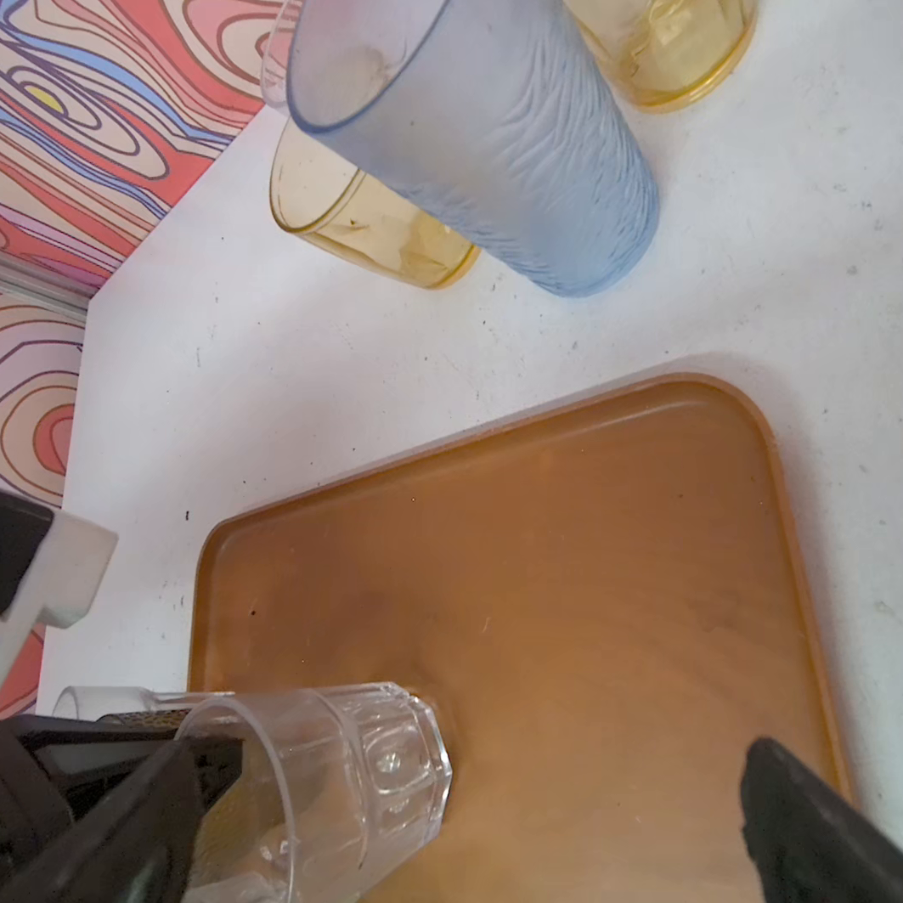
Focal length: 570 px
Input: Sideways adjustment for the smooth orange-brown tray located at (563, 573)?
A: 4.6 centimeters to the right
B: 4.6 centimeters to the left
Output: A
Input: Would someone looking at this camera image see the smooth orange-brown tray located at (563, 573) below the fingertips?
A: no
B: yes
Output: A
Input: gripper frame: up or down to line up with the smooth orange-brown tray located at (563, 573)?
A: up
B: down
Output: B
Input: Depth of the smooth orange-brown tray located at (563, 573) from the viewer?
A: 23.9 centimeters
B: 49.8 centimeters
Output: A
